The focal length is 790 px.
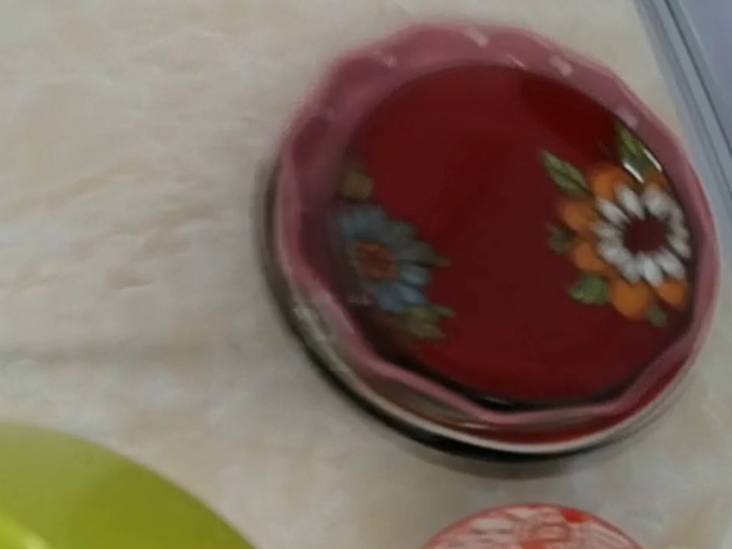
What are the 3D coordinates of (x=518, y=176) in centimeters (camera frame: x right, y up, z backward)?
(6.7, 4.3, -34.1)

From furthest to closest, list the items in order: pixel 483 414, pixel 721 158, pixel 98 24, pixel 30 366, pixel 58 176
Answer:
pixel 721 158 > pixel 98 24 > pixel 58 176 > pixel 30 366 > pixel 483 414

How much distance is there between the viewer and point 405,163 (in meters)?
0.329

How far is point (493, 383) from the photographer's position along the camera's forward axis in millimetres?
290

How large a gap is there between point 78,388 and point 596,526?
221 millimetres

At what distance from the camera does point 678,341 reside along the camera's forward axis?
0.312 metres

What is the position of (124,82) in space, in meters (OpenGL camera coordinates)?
(-0.127, 0.101, -0.401)

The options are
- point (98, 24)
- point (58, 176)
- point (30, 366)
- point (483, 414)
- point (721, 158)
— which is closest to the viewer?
point (483, 414)

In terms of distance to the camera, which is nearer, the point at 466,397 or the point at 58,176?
the point at 466,397

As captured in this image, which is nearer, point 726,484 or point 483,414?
point 483,414

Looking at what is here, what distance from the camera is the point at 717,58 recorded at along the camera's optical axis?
19.90 inches

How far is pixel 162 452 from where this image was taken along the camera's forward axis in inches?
12.77

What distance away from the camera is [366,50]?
0.351 metres

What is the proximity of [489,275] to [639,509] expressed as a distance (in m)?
0.132

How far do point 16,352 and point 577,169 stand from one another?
0.866ft

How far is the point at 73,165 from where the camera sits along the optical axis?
376 millimetres

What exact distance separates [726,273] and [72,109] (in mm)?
357

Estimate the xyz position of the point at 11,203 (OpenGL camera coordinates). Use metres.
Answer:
(-0.172, 0.034, -0.362)

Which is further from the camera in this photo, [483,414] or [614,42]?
[614,42]

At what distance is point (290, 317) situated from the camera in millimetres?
359

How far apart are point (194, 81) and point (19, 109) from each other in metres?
0.094

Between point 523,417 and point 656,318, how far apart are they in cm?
7.7

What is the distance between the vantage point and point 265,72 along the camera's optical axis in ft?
1.368
